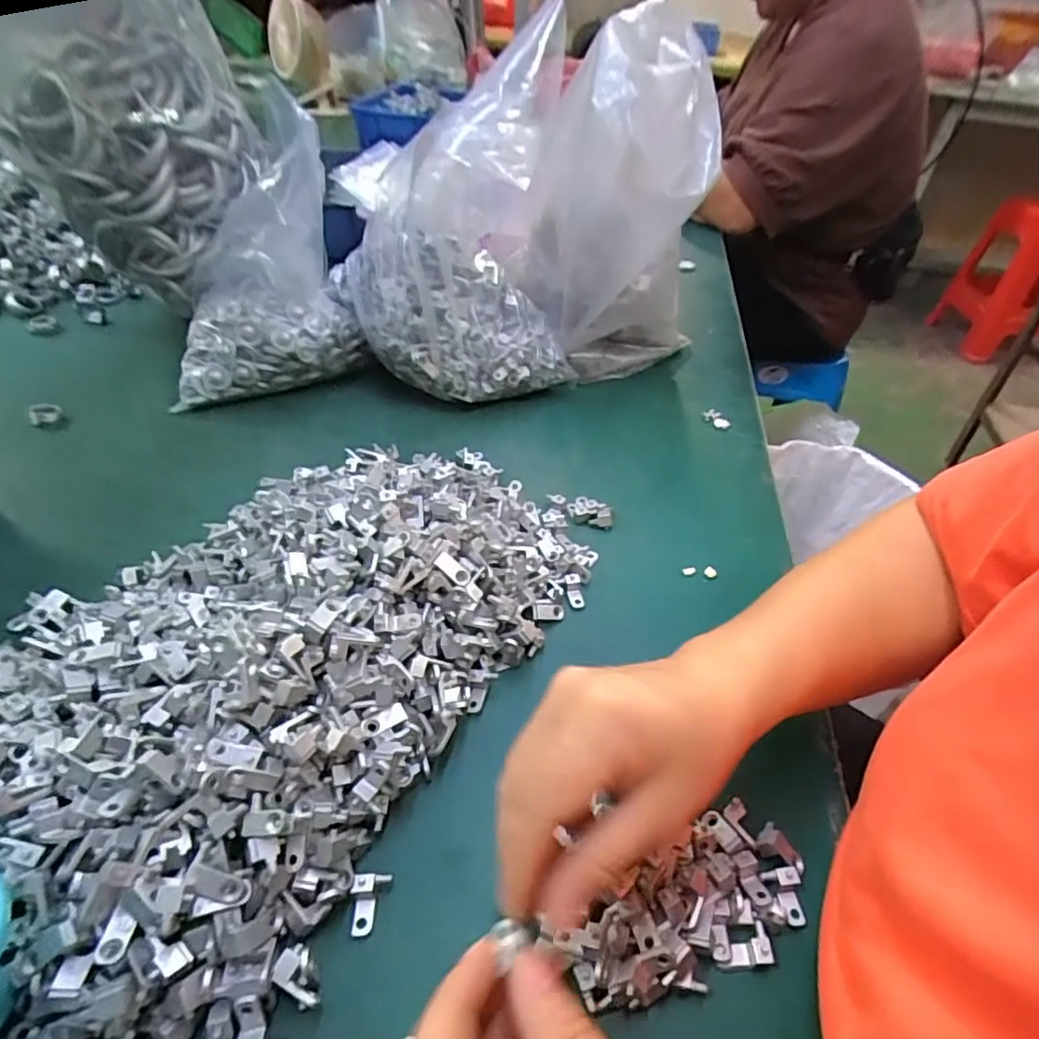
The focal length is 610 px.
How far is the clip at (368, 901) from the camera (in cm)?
27.1
